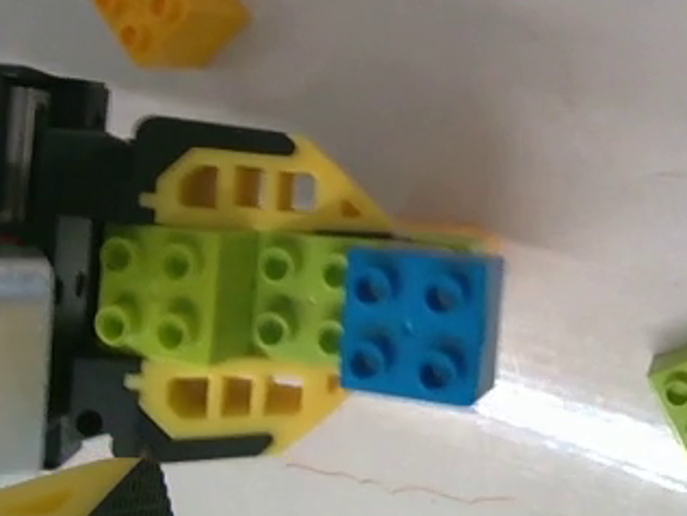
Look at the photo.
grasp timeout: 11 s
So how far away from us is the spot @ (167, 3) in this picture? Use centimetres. 29.2 centimetres
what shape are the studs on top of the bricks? round, with hollow centers
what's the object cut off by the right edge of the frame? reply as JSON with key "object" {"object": "lime green toy brick"}
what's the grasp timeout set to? 11 s
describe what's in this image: A gripper with yellow and black fingers is around some lime green and blue toy bricks on a whitish surface, with a few other bricks lying nearby.
